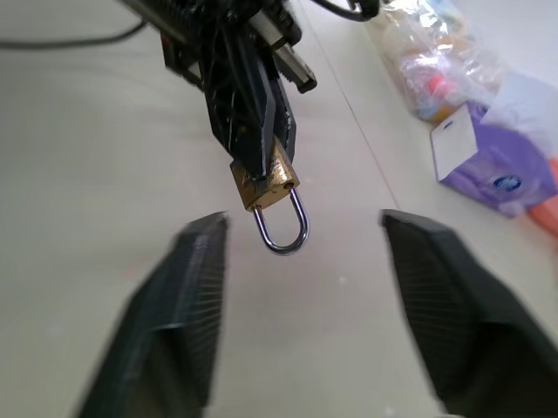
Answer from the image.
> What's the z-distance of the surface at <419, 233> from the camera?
It's 7.8 cm away.
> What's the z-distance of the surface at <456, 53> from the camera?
It's 44.5 cm away.
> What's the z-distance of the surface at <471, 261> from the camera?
It's 6.9 cm away.
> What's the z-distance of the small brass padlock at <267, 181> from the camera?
It's 12.3 cm away.
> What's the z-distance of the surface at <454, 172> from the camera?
It's 34.8 cm away.
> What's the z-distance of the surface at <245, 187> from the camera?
It's 13.0 cm away.
